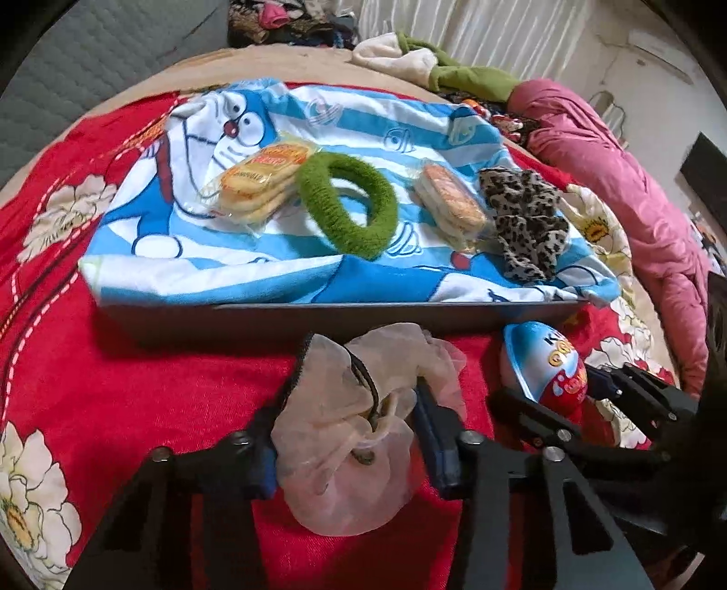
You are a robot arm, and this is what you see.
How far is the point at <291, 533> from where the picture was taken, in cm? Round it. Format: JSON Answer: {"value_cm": 8}
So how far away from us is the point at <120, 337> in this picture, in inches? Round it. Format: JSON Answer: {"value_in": 4}
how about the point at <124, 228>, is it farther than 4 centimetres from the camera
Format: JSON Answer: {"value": true}
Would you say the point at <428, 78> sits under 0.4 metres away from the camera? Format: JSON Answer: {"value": false}
